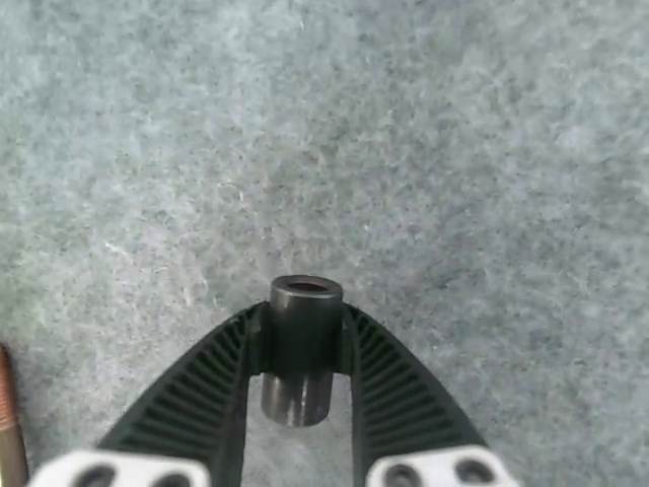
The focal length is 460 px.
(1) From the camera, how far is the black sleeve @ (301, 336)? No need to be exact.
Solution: 12 centimeters
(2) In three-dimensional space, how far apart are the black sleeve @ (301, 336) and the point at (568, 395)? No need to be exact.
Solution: 8 centimeters
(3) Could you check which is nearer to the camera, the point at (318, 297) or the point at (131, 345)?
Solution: The point at (318, 297)
